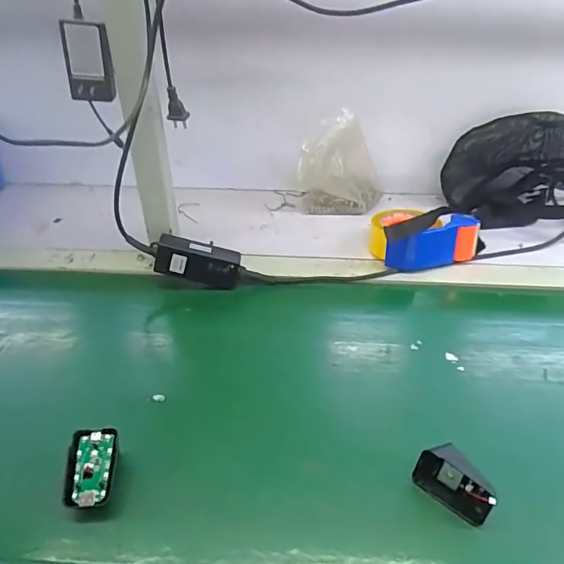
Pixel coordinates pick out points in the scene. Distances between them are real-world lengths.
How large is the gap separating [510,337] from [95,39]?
61.9 cm

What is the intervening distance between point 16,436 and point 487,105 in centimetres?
102.1

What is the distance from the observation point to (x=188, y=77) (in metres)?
0.805

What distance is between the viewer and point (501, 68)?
927 mm

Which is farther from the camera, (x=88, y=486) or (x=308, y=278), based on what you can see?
(x=308, y=278)

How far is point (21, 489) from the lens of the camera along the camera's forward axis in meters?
0.707

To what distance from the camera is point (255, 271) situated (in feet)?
2.252

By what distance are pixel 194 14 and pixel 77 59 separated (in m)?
0.301

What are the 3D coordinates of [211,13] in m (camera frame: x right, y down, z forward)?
(-0.116, -0.443, 0.775)

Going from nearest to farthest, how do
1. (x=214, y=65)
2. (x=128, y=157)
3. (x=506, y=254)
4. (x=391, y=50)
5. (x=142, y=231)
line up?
1. (x=128, y=157)
2. (x=142, y=231)
3. (x=506, y=254)
4. (x=214, y=65)
5. (x=391, y=50)

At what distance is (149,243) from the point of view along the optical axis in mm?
674

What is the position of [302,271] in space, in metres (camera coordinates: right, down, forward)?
(0.031, -0.016, 0.706)

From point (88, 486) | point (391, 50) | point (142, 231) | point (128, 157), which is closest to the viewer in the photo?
point (88, 486)

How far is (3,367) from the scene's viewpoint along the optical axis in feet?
1.934

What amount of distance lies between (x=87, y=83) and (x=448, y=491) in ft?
1.905

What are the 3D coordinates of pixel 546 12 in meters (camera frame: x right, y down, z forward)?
(0.487, -0.496, 0.867)

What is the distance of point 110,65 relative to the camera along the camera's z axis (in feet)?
1.825

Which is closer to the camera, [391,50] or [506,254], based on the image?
[506,254]

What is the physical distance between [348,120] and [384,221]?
0.613 feet

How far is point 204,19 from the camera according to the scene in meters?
0.774

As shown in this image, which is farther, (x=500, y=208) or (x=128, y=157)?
(x=500, y=208)

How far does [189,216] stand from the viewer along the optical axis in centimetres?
84.5

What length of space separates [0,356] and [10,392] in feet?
0.212
